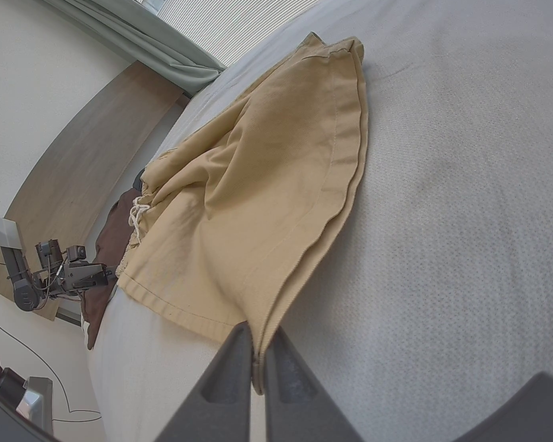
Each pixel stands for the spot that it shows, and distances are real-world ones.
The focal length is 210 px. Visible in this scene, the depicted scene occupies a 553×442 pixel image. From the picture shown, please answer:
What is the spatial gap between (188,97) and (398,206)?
60.21 inches

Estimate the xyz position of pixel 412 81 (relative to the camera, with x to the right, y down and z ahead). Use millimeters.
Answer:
(101, -98, 116)

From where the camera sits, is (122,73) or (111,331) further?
(122,73)

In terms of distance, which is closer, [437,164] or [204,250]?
[437,164]

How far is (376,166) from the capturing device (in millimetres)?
110

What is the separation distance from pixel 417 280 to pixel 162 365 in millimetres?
207

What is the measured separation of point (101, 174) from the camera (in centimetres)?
76.7

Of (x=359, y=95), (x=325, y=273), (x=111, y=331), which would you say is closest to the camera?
(x=325, y=273)

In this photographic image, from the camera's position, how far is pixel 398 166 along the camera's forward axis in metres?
0.102

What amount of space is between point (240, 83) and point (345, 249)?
0.535 metres

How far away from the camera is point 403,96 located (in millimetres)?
117

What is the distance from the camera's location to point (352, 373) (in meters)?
0.072

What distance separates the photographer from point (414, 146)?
0.099 metres

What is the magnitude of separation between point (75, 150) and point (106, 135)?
0.596 ft

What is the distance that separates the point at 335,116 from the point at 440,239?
0.103m

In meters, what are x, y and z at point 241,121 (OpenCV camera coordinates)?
(-0.029, -0.085, 0.163)

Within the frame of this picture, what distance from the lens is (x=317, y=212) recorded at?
0.111m

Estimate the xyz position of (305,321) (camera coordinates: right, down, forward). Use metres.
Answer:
(0.015, 0.050, 0.097)

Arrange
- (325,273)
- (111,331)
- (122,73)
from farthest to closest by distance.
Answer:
1. (122,73)
2. (111,331)
3. (325,273)

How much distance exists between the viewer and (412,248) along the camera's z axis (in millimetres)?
81

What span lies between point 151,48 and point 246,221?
1.369m

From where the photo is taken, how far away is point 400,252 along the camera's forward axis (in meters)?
0.084

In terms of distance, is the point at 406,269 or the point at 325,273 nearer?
the point at 406,269
